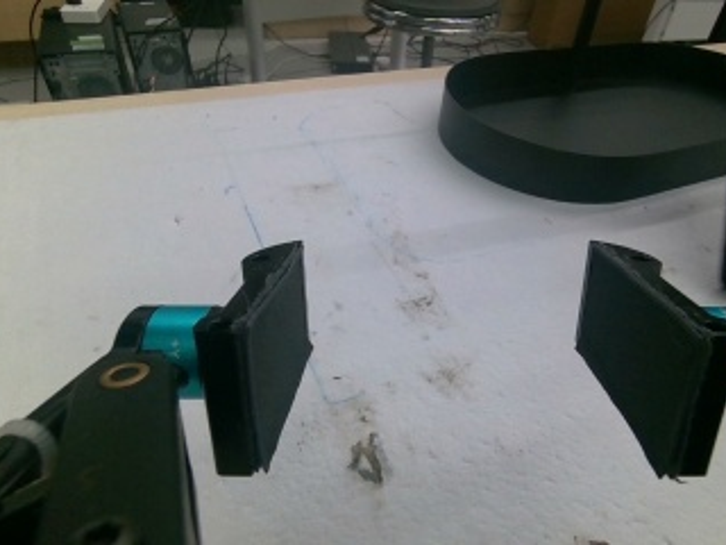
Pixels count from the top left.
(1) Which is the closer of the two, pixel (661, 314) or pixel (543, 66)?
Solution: pixel (661, 314)
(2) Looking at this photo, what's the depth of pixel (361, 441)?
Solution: 161 millimeters
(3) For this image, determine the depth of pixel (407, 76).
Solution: 416 millimeters
